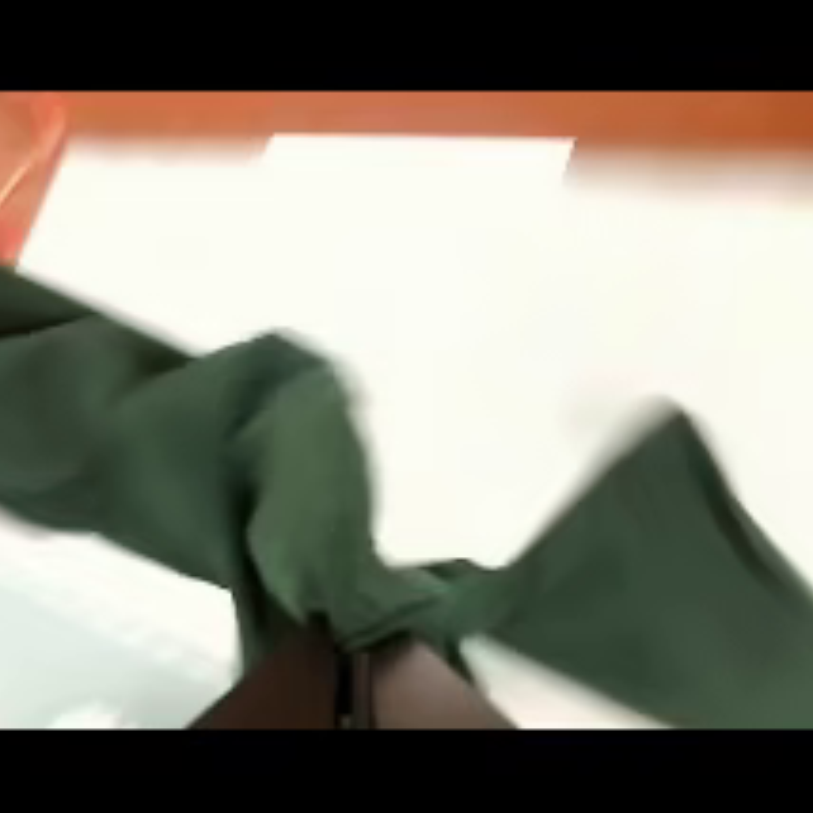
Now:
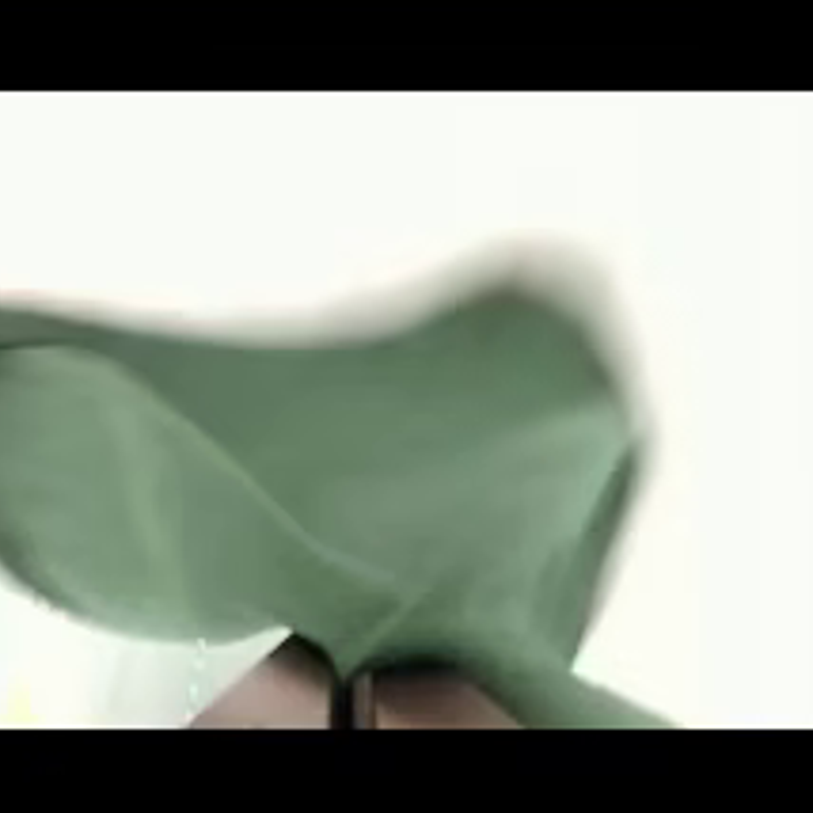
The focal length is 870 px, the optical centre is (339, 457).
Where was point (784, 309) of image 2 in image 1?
out of view
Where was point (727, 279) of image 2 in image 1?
out of view
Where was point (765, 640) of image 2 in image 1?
out of view
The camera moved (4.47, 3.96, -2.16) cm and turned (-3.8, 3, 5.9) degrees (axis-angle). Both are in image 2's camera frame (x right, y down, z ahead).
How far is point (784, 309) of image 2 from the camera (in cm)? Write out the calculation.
Same point in image 1: out of view, so can't triangulate
Depth by eye ≈ 44.2 cm
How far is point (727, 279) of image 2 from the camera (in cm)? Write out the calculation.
Same point in image 1: out of view, so can't triangulate
Depth by eye ≈ 45.6 cm
